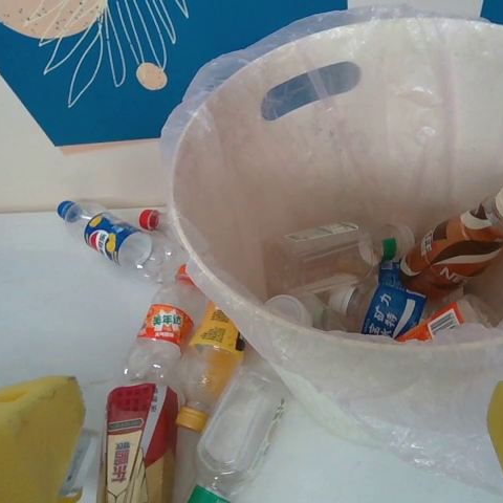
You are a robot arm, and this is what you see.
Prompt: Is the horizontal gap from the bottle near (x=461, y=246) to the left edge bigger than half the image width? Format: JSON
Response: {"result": "yes"}

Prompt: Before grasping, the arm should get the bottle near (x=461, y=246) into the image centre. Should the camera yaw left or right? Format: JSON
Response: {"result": "right"}

